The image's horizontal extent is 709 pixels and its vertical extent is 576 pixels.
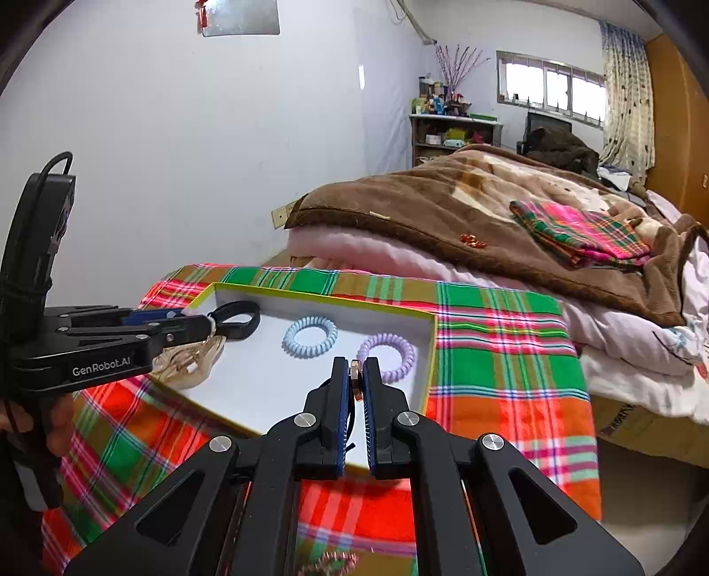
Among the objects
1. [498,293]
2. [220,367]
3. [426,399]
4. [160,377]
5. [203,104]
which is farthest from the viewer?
[203,104]

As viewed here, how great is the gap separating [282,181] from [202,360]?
1122 millimetres

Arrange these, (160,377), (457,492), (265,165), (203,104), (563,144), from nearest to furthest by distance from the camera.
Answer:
(457,492) < (160,377) < (203,104) < (265,165) < (563,144)

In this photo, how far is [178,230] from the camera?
842mm

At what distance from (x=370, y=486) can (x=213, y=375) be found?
185 mm

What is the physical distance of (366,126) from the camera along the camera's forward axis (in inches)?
58.88

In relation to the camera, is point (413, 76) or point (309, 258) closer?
point (309, 258)

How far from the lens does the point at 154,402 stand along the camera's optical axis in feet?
0.704

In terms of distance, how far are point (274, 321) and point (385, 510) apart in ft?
0.750

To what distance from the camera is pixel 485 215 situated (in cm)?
55.3

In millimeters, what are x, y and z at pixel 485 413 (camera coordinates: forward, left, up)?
(192, -110, -96)

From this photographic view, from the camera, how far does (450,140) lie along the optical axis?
1.846 m

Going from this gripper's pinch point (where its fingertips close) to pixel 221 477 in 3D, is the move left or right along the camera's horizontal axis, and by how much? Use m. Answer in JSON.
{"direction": "left", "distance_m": 0.032}

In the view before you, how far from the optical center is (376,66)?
1.328 m

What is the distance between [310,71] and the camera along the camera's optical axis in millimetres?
996

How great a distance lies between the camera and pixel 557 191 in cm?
72.1

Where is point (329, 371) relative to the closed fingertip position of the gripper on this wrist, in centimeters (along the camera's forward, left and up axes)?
(11.5, 2.2, -3.1)

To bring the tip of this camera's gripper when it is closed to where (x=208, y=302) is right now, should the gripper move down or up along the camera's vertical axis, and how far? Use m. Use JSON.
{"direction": "up", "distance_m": 0.030}

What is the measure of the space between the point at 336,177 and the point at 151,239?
3.407 ft

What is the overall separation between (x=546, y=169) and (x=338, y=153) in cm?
120.4

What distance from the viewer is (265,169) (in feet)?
3.497

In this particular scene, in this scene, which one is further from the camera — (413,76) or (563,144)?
(413,76)

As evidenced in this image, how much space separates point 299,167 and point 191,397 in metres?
1.237

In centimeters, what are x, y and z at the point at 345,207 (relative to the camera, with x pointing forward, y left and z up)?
(50.8, 1.4, 17.4)

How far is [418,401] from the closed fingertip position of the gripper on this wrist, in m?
0.104

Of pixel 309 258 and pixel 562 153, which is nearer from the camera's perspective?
pixel 309 258

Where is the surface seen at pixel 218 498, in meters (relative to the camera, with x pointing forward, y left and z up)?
(0.044, 0.030, -0.046)
